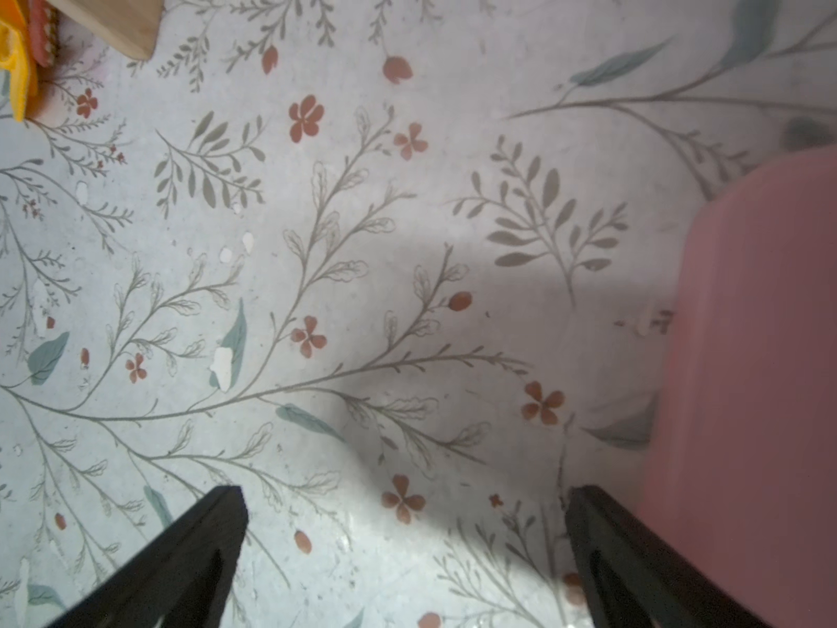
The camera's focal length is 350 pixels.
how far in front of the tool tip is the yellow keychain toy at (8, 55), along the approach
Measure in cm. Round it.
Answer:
15
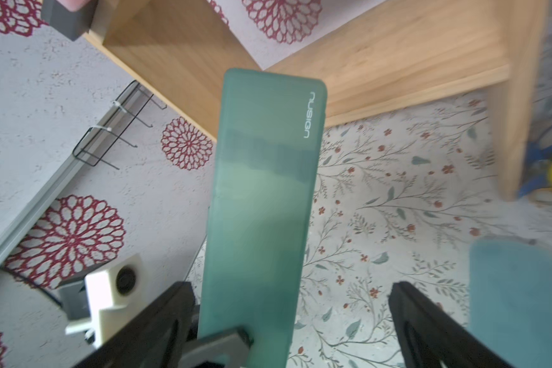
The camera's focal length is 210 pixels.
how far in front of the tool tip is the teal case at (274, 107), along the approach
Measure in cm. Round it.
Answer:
8
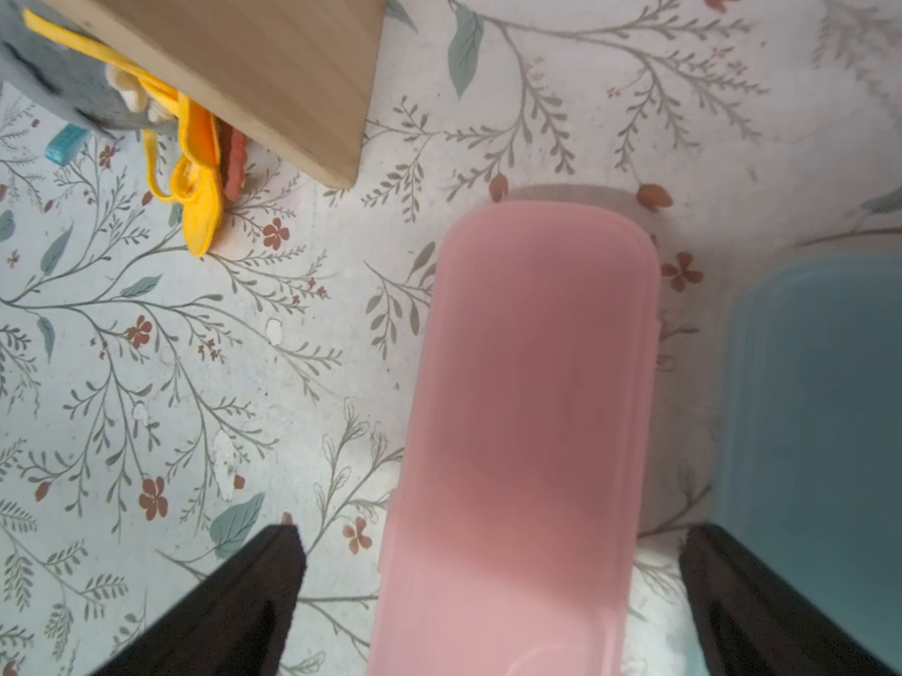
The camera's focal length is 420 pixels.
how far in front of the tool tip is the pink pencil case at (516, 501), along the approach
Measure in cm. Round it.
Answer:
4
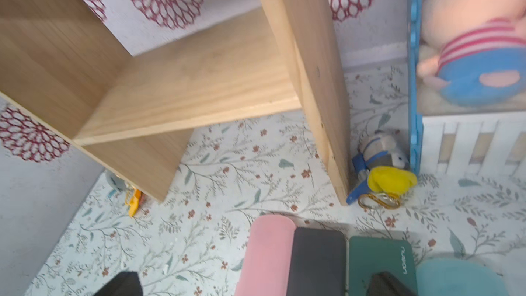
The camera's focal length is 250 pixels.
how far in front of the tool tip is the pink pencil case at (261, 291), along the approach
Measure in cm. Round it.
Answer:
16
